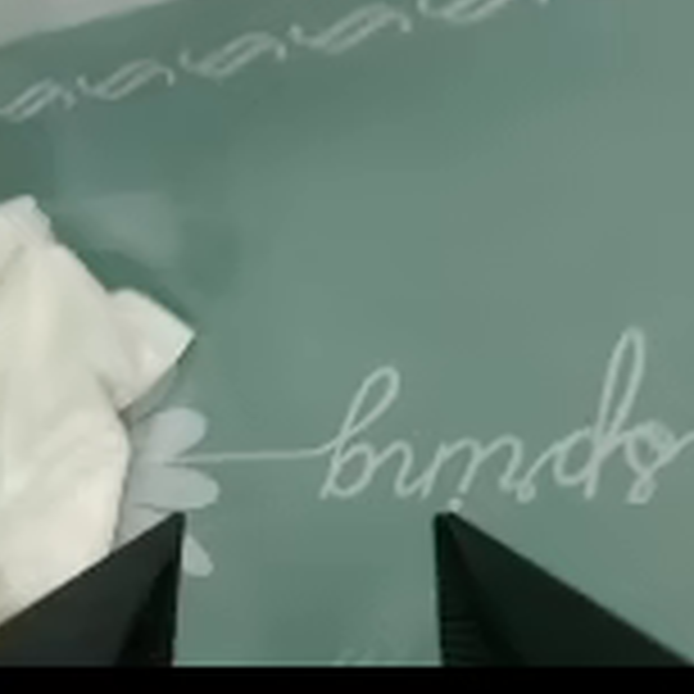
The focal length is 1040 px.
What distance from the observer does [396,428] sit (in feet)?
0.954

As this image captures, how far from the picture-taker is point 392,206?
0.919ft

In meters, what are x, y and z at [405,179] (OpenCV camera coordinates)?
(0.016, -0.045, 0.277)

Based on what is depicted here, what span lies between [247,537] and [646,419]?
123 mm

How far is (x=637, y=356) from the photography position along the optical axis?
26.0 centimetres

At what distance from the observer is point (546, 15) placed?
0.845 feet

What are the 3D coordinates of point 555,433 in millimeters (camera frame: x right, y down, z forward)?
(54, 22, 273)

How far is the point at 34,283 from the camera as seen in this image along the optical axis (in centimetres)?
31.0

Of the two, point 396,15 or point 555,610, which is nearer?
point 555,610

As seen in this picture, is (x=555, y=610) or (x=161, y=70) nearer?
(x=555, y=610)

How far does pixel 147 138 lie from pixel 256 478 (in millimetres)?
106

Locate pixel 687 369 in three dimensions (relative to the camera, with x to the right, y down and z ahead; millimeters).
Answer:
(83, 6, 258)

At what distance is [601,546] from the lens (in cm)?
27.2

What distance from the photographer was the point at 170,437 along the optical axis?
0.321 metres

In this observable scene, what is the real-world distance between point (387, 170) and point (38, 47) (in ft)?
0.393

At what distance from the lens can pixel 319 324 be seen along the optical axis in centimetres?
29.4

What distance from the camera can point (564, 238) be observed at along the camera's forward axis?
0.264 m

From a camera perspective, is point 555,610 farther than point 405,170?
No

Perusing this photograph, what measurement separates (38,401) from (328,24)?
141 mm

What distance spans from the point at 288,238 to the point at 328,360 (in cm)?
3.7

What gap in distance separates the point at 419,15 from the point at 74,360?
0.142 metres
